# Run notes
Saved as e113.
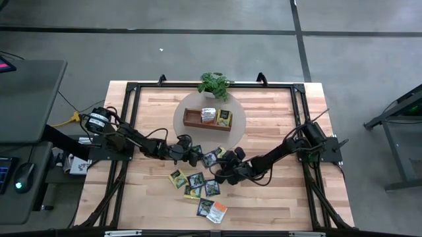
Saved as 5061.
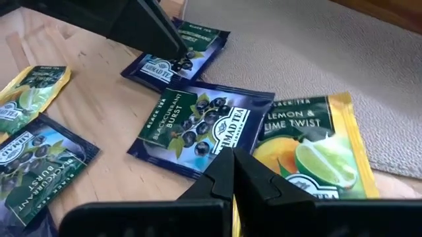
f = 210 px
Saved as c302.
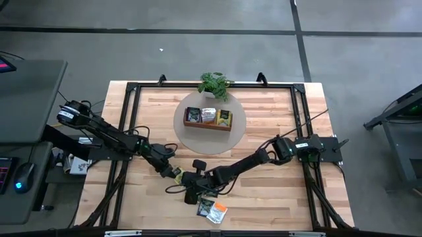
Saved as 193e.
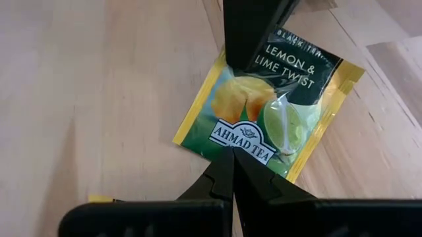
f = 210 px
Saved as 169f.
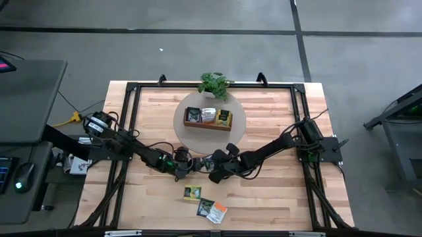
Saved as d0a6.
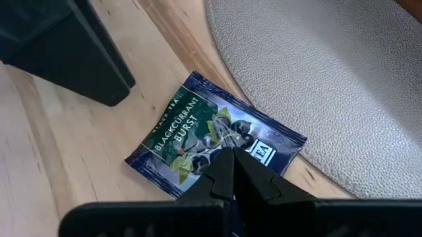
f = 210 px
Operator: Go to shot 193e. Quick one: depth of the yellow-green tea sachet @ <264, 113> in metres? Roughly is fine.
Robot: 0.11m.
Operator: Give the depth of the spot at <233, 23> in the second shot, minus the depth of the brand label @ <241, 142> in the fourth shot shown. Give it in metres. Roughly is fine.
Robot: 0.08m.
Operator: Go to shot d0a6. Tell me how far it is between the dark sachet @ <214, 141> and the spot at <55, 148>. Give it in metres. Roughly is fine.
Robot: 0.09m.
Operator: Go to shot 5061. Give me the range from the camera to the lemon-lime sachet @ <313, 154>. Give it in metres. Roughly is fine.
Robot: 0.11m.
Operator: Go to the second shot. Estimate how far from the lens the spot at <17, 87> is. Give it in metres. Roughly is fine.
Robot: 0.20m.
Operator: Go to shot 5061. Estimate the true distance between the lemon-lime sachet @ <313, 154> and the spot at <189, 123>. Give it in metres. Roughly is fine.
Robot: 0.07m.
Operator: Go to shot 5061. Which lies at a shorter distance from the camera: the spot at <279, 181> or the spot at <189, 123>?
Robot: The spot at <279, 181>.
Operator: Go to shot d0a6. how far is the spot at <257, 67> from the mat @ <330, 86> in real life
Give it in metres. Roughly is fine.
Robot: 0.04m.
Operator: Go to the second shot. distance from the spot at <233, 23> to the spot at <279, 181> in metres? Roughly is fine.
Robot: 0.16m.
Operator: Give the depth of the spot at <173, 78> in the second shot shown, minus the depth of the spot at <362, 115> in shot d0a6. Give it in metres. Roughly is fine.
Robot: 0.04m.
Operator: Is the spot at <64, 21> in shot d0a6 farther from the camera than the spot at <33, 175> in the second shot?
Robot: No.
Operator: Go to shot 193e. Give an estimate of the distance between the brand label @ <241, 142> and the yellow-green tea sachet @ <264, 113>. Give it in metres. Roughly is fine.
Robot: 0.02m.
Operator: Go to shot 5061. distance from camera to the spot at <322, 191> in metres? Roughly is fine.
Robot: 0.10m.
